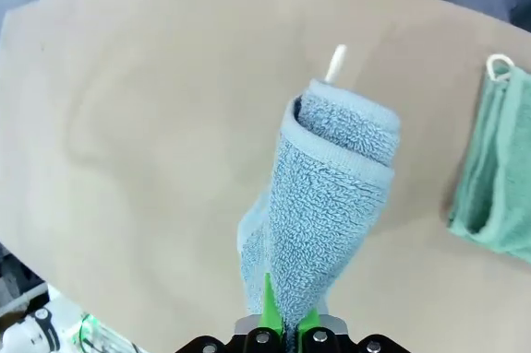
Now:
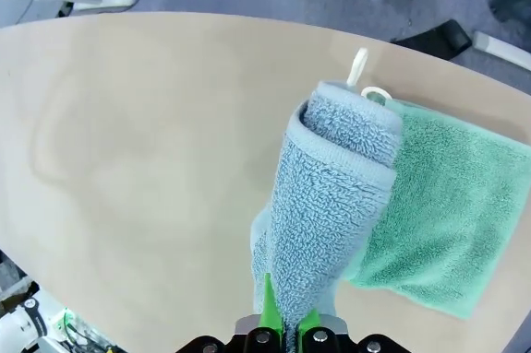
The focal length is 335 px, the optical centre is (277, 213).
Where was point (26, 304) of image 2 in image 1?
[37, 315]
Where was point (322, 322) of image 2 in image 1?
on the gripper
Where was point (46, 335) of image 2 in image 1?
[58, 349]
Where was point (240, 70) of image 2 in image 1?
[358, 30]
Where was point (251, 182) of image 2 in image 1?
hidden
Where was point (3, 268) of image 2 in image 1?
[0, 284]
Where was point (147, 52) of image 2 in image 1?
[241, 9]
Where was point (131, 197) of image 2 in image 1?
[206, 172]
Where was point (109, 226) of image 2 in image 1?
[168, 210]
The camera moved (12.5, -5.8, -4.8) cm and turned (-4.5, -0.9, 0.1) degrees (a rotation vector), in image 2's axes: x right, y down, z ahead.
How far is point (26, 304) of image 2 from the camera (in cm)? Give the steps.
In image 1: (37, 315)
Lens distortion: too large to triangulate
Estimated depth ~ 76.6 cm
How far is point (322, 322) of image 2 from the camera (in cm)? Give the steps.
In image 1: it moves with the camera, so can't triangulate
Estimated depth ~ 12.5 cm
